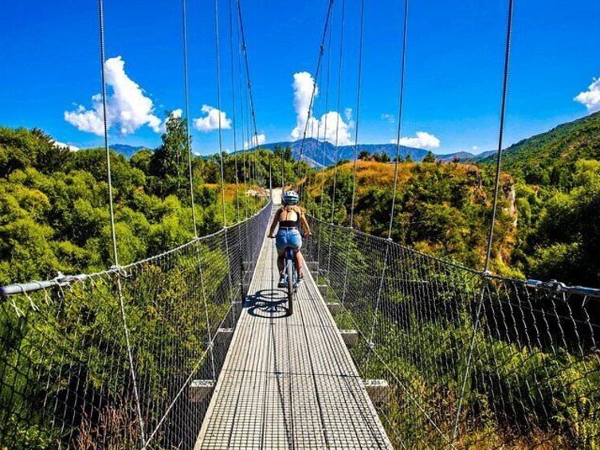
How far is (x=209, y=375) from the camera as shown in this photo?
241 centimetres

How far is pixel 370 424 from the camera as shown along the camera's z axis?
200 centimetres

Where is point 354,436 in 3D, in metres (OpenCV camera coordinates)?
(0.28, 1.11, 1.92)

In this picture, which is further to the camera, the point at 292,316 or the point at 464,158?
the point at 464,158

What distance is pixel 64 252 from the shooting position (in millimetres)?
18267

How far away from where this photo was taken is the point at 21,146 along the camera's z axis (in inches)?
1241

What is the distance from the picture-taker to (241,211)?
26114 millimetres

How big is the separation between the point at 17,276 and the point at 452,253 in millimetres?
20052

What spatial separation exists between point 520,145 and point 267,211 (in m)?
82.7

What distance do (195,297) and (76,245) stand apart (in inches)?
809

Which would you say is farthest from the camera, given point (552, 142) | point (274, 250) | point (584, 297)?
point (552, 142)

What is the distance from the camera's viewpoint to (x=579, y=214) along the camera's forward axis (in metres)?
15.5

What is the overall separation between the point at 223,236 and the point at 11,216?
20556 mm

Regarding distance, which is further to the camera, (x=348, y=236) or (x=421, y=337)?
(x=348, y=236)

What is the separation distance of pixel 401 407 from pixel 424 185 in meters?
18.4

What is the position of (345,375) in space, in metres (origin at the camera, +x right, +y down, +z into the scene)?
(0.31, 1.03, 2.50)

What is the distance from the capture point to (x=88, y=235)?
20.7 m

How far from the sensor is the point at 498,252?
19309 mm

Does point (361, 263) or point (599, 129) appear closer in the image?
point (361, 263)

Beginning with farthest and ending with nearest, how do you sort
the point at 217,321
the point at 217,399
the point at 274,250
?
1. the point at 274,250
2. the point at 217,321
3. the point at 217,399

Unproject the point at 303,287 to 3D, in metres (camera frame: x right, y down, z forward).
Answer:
(0.04, 0.82, 4.79)

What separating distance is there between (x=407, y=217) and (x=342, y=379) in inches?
654

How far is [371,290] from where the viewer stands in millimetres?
3068
